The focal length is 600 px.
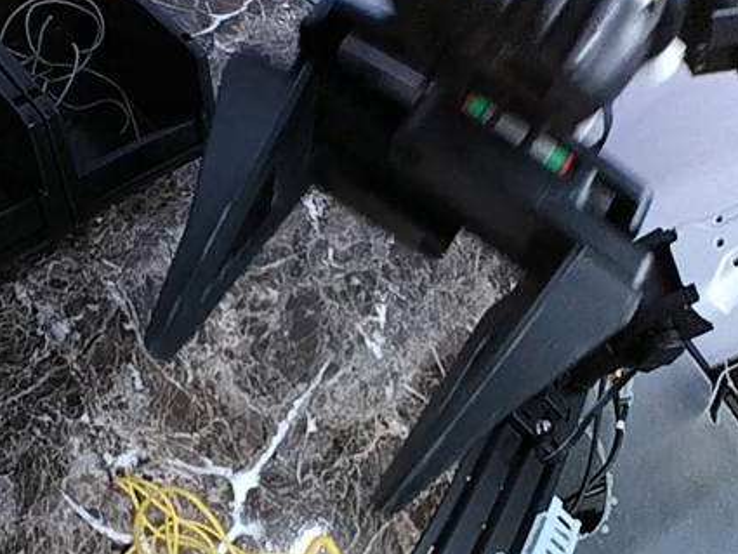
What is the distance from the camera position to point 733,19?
15.6 centimetres

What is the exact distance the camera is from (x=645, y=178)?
1.973 ft

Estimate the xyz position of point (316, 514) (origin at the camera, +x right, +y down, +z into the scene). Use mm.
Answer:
(-28, 137, 324)

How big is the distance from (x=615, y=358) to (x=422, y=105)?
1.192 ft

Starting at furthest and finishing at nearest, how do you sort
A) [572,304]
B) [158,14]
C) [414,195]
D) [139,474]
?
1. [158,14]
2. [139,474]
3. [414,195]
4. [572,304]

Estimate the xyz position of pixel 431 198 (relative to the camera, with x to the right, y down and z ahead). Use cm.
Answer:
(1.8, -2.2, 16.6)

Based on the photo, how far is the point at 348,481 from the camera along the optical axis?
0.345m

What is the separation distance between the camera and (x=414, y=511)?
1.182ft

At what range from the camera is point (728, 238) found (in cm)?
36.4

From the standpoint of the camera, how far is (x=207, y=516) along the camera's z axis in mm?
290

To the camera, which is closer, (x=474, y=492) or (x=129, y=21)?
(x=129, y=21)

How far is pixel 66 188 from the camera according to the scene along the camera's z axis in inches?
11.18

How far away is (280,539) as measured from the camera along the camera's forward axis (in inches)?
12.00

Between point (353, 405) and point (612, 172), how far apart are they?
26.7cm

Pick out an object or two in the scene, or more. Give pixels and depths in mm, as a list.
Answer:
- bin [32,153]: 263 mm

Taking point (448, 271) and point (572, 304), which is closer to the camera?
point (572, 304)

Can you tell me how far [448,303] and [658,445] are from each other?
28.3 cm

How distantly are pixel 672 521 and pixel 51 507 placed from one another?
0.537m
